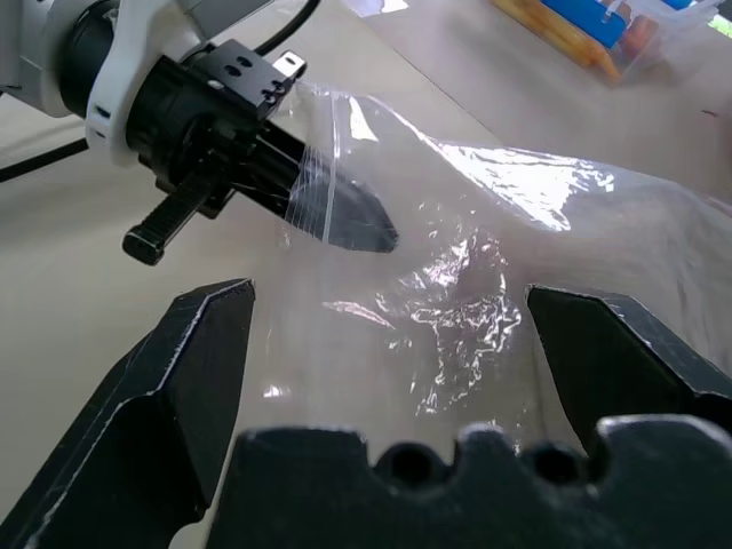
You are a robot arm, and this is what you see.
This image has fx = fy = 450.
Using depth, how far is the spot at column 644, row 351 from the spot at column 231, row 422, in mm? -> Roughly 68 millimetres.
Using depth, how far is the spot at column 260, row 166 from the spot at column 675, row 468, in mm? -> Roughly 150 millimetres.
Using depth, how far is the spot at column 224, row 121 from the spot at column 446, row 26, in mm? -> Roughly 261 millimetres.
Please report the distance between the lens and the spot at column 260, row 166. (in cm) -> The spot at column 260, row 166 sits about 16.4 centimetres away.
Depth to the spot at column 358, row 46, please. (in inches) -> Roughly 12.0 inches.
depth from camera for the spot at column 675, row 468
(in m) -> Close to 0.045 metres.
